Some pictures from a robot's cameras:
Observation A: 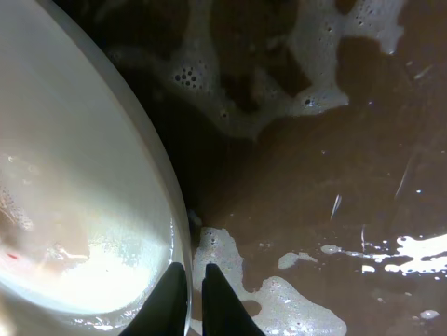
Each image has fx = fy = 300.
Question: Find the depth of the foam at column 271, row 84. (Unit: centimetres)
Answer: 7.5 centimeters

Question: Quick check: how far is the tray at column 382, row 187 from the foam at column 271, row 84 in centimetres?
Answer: 3.8 centimeters

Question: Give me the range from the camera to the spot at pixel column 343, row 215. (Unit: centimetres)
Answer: 8.7 centimeters

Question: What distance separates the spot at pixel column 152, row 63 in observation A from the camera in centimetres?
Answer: 7.9 centimeters

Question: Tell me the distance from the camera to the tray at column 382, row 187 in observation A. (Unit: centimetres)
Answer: 8.0 centimeters

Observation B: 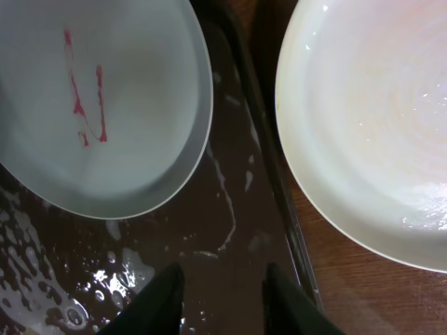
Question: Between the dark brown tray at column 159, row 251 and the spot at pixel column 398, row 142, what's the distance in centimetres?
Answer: 18.4 centimeters

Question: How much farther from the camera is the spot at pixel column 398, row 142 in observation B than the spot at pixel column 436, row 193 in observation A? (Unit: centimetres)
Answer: 9.4 centimeters

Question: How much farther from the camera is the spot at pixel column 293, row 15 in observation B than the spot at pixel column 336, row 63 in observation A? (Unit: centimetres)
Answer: 8.0 centimeters

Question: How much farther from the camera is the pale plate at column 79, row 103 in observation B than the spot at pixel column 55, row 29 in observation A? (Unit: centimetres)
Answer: 13.1 centimeters

